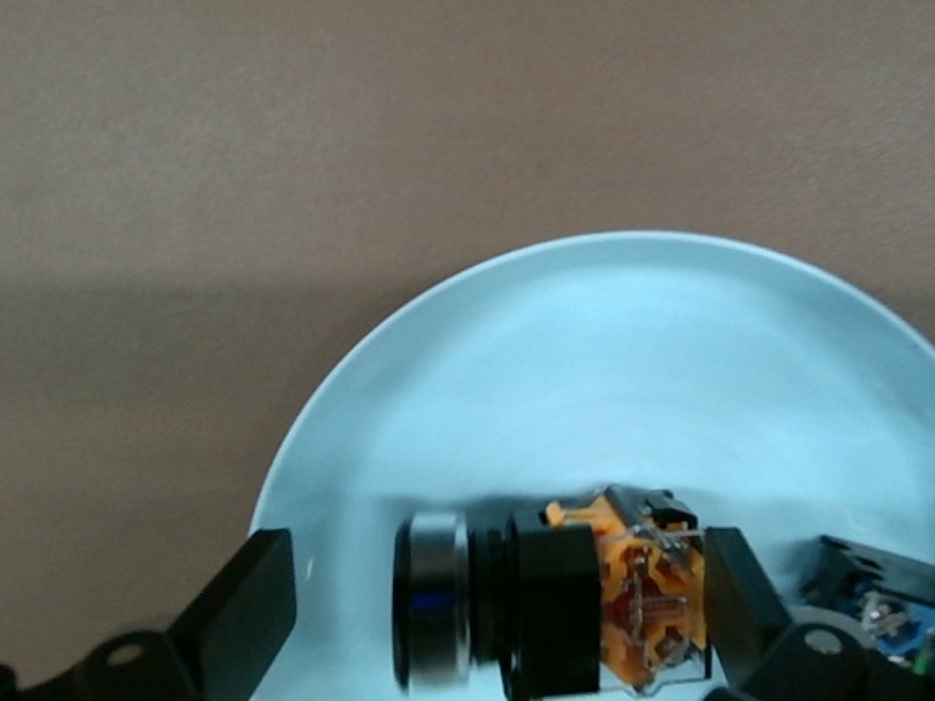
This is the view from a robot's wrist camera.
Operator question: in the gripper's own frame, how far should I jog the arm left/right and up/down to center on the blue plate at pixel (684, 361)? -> 4.5 cm right; 4.1 cm up
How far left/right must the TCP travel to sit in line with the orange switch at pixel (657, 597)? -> 3.3 cm right
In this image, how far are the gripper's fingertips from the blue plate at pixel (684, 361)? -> Around 6.1 cm
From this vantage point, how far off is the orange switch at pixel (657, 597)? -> Around 14.1 cm
